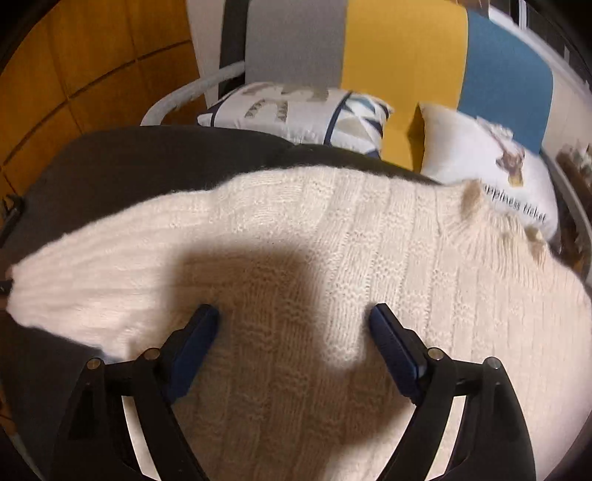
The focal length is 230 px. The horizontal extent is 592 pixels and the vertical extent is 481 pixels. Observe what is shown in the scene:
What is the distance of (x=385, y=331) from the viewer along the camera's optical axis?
90 millimetres

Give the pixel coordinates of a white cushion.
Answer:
(492, 167)

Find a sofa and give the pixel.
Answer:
(403, 56)

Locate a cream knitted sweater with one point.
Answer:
[333,266]

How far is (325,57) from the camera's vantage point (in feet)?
1.74

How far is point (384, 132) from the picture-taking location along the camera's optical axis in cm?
60.2

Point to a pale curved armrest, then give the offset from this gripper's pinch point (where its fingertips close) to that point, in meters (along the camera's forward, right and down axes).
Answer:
[185, 96], offset (0.391, -0.323, -0.486)

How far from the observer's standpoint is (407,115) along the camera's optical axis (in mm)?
561

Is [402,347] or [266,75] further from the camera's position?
[266,75]

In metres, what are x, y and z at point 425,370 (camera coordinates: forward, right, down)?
(0.062, 0.048, 0.045)

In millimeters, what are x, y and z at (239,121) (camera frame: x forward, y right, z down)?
(484, -129, -301)

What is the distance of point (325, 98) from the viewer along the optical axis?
0.49 meters

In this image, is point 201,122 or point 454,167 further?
point 201,122

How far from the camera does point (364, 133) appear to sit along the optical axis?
438 millimetres

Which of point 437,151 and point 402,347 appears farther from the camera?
point 437,151

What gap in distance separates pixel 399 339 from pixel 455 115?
2.199ft

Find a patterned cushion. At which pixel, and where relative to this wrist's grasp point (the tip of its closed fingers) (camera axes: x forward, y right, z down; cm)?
[296, 107], offset (34.0, 0.9, -36.4)

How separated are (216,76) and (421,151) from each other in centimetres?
72.2

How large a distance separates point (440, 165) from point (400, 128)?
267mm

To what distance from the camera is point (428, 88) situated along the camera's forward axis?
18.40 inches

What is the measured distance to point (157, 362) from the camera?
0.208 ft

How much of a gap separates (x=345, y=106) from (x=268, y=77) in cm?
38.2
